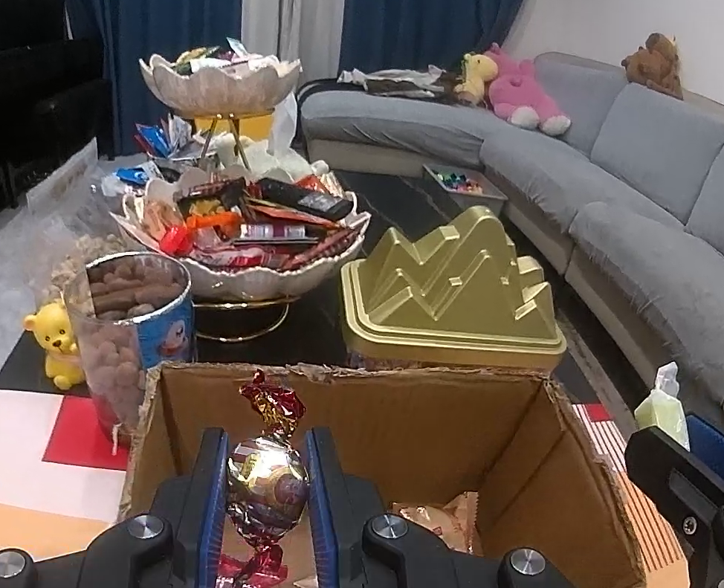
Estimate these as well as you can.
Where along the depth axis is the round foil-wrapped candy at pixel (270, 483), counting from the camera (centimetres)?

Estimated at 10 cm.

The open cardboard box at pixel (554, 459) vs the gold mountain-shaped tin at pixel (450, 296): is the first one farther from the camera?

Nope

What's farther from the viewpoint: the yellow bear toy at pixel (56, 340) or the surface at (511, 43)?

The surface at (511, 43) is the more distant one.

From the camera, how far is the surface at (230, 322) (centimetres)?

49 cm from the camera.

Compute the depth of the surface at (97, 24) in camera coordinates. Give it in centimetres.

That's 190 cm.

